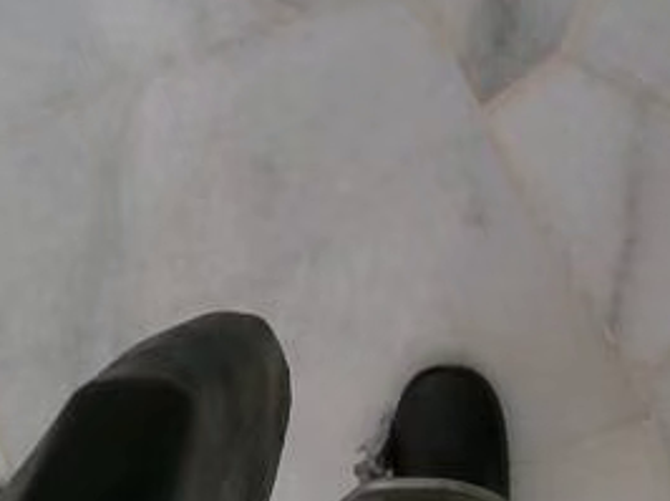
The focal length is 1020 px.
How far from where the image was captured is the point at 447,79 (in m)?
0.636

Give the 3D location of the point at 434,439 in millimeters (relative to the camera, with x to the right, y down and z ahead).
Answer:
(59, 111, 596)

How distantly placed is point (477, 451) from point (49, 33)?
382 millimetres

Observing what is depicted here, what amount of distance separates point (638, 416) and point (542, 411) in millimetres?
59

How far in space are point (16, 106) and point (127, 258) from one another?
123 millimetres

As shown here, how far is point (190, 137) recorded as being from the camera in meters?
0.661

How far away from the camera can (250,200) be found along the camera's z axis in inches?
25.81

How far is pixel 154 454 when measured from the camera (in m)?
0.068

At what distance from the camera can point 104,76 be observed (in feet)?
2.197

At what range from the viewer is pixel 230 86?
2.156 feet

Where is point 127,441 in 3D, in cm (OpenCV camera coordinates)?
(-1.4, 1.3, 6.9)

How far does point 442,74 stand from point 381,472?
25.3cm

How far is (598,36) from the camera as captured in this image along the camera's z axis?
0.622 meters

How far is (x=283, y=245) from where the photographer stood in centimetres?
65.3

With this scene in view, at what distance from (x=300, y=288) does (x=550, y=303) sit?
0.516 ft

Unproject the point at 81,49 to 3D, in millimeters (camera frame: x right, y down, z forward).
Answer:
(-163, -130, 672)

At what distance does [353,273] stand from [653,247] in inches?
7.36

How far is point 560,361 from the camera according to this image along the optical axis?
62.5cm
